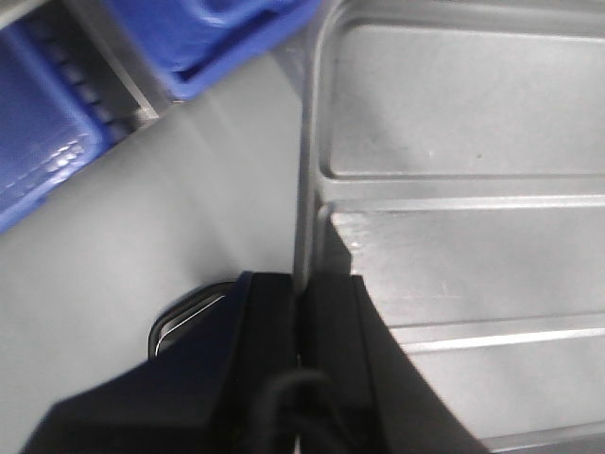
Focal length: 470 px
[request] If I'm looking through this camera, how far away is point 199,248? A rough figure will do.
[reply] around 101cm
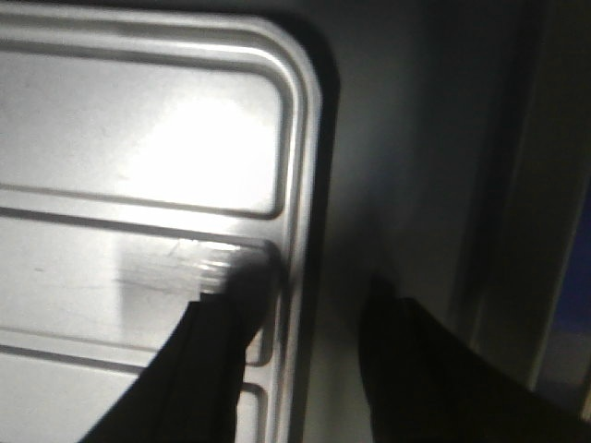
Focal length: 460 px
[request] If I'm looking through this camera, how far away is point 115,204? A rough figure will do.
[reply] around 12cm
